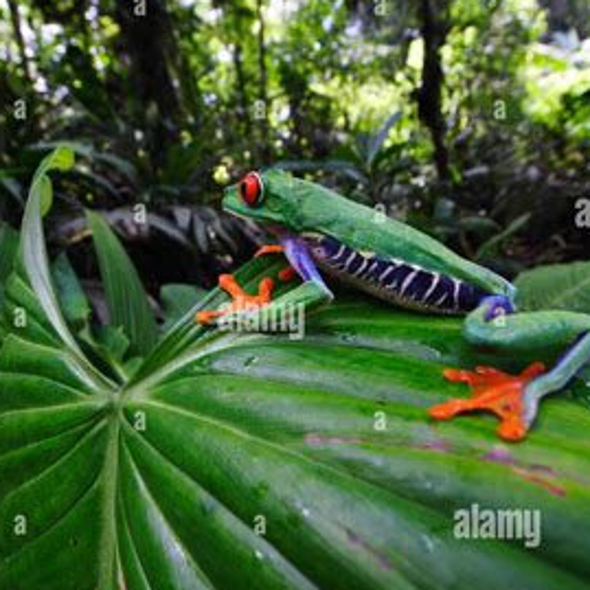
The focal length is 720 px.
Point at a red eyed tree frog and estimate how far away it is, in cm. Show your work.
Position in the image: (409, 288)
Opposite edges: (224, 196), (571, 376)
Size in the image = sqrt((571 - 224)**2 + (376 - 196)**2) = 391 px
Real size ~ 6.2 cm
Distance = focal length * real size / size in the image = 720 * 6.2 / 391 = 11.4 cm
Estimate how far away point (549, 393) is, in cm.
9.7
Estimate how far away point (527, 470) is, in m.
0.083
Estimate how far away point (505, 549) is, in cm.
7.8
